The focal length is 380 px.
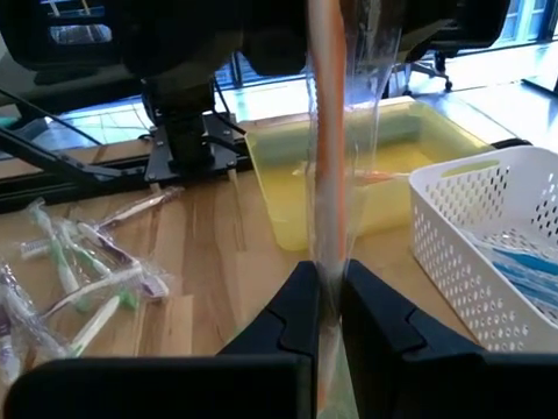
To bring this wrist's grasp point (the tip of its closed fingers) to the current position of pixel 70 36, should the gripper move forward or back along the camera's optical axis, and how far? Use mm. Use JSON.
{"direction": "forward", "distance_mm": 29}

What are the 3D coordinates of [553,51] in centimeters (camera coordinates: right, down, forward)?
(257.4, -147.6, 336.9)

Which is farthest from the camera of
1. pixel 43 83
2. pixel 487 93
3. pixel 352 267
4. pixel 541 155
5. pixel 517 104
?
pixel 487 93

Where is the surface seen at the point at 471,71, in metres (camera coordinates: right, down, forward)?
(1.681, -1.204, 3.190)

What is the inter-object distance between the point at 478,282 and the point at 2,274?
0.419 meters

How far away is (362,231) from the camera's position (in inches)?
15.53

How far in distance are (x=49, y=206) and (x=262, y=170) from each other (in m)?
0.291

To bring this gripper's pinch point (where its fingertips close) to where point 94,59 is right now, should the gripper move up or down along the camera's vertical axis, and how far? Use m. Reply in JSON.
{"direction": "up", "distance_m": 0.073}

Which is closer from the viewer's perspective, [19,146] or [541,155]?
[541,155]

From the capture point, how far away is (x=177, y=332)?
12.86 inches

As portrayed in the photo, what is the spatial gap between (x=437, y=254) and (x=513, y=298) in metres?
0.089

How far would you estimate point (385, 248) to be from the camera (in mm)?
379

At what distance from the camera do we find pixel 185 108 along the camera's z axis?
0.495m

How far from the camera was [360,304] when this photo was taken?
0.076 metres

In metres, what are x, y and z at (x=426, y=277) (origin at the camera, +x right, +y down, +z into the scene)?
(0.136, 0.063, 0.341)

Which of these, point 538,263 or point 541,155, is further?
point 541,155

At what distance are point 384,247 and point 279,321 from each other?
1.086ft

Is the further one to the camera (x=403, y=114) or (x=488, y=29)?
(x=403, y=114)

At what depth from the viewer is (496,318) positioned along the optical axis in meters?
0.245

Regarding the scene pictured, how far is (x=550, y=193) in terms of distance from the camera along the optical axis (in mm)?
339

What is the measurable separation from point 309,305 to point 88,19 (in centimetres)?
13.0

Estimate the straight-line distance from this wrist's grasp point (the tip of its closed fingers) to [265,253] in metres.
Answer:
0.291

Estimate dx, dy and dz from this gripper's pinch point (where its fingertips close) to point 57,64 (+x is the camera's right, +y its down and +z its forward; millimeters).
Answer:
(-95, -70, 30)

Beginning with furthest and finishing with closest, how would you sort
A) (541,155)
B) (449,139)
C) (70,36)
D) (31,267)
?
(449,139), (31,267), (541,155), (70,36)

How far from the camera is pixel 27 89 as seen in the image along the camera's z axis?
2.564 ft

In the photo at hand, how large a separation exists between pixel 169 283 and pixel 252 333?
33.1cm

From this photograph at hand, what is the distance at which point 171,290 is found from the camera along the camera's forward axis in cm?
36.9
